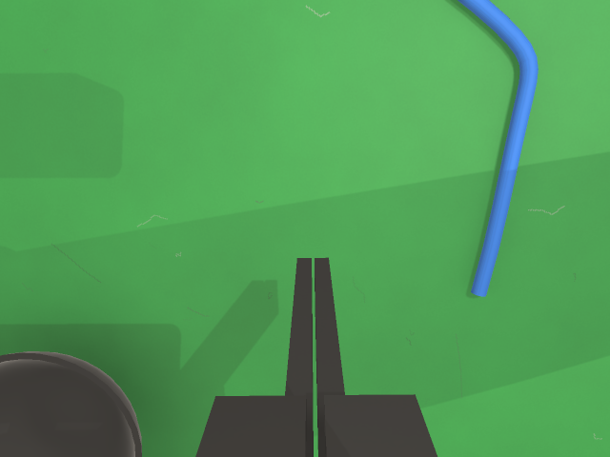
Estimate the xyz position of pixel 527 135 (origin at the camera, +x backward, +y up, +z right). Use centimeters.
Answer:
(-19.3, 4.0, 9.5)

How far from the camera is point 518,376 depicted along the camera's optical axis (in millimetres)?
217

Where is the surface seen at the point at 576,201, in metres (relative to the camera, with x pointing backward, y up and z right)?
(-0.198, 0.012, 0.119)

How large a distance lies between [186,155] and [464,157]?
0.122m

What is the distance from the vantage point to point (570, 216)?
19.9cm

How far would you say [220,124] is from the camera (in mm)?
197

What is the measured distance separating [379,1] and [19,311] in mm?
219

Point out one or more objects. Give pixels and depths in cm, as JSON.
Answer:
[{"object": "bowl", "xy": [63, 409], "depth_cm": 22.6}]

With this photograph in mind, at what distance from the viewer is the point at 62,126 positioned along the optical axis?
0.654 ft

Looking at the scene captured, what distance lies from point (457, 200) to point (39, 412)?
0.752ft

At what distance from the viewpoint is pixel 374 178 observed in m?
0.199

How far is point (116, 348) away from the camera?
22.2 cm

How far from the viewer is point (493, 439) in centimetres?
22.5

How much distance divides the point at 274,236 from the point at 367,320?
0.195ft

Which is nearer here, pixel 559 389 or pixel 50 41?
pixel 50 41

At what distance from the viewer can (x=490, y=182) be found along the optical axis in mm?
197

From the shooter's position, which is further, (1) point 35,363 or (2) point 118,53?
(1) point 35,363
